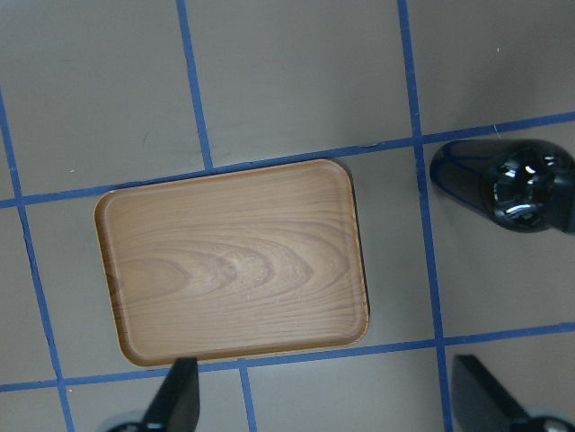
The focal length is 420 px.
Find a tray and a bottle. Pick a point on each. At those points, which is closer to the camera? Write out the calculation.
Tray: at (238, 265), depth ≈ 50.1 cm
Bottle: at (517, 182), depth ≈ 30.3 cm
Comparison: 30.3 < 50.1
Answer: bottle
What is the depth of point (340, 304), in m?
0.50
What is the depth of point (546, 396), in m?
0.50
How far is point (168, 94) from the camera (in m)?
0.48
